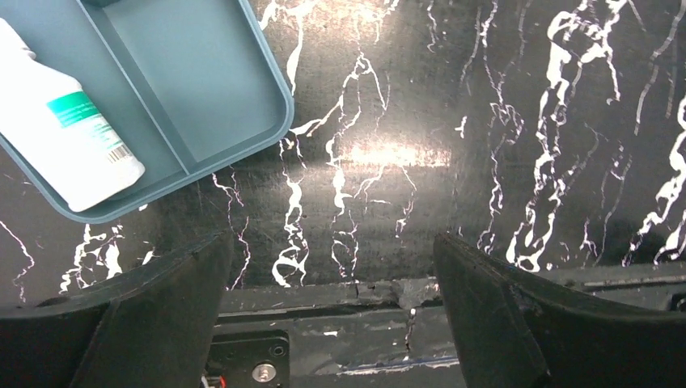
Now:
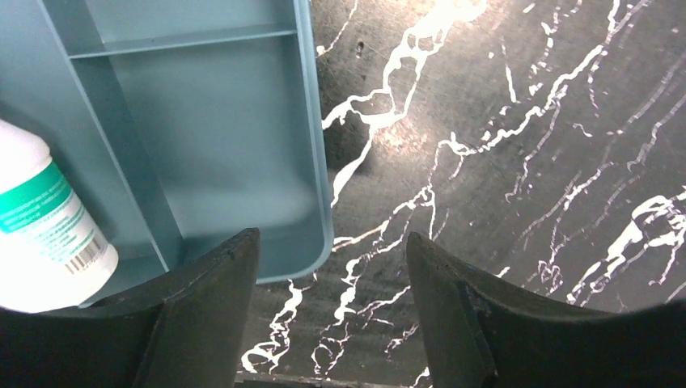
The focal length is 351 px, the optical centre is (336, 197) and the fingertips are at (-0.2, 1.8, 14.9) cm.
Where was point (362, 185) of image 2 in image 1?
[309, 68]
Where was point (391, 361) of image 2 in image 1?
[406, 247]
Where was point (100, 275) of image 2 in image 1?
[133, 170]
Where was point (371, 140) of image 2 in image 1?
[301, 28]
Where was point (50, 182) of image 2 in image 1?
[84, 99]
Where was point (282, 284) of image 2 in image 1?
[281, 179]
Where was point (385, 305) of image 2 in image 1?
[374, 183]
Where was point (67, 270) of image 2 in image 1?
[107, 159]
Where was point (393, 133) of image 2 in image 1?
[315, 17]
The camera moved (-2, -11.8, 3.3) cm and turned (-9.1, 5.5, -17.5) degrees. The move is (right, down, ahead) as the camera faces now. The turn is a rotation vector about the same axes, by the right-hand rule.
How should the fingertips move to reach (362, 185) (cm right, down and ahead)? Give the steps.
Match in image 1: (309, 68)
Lens distortion: small
With the camera's turn undone = (309, 68) rotated by (9.1, -5.5, 17.5) degrees = (324, -8)
Disparity in y = -8 - 185 = -193 px
Pixels from centre = -8 - 197 = -205 px
Depth = (focal length * move down - pixels from centre * move ahead) / disparity = (351 * (-11.8) - (-205) * 3.3) / (-193) = (-4141.8 - (-676.5)) / (-193) = -3465.3 / (-193) = 18.0 cm
Right of the camera = (x - centre x) * depth / focal length = (362 - 336) * 18.0 / 351 = 1.3 cm
Down from the camera = (y - centre y) * depth / focal length = (185 - 197) * 18.0 / 351 = -0.6 cm
Offset = (right, down, depth) - fingertips = (1.3, -0.6, 18.0) - (-0.2, 1.8, 14.9) = (1.5, -2.4, 3.1) cm
Between the fingers? no
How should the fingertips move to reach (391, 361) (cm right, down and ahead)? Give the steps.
Match in image 1: (406, 247)
Lens distortion: small
With the camera's turn undone = (406, 247) rotated by (9.1, -5.5, 17.5) degrees = (362, 205)
Disparity in y = 205 - 361 = -156 px
Pixels from centre = 205 - 197 = 8 px
Depth = (focal length * move down - pixels from centre * move ahead) / disparity = (351 * (-11.8) - 8 * 3.3) / (-156) = (-4141.8 - 26.4) / (-156) = -4168.2 / (-156) = 26.7 cm
Right of the camera = (x - centre x) * depth / focal length = (391 - 336) * 26.7 / 351 = 4.2 cm
Down from the camera = (y - centre y) * depth / focal length = (361 - 197) * 26.7 / 351 = 12.5 cm
Offset = (right, down, depth) - fingertips = (4.2, 12.5, 26.7) - (-0.2, 1.8, 14.9) = (4.4, 10.7, 11.8) cm
Between the fingers? no
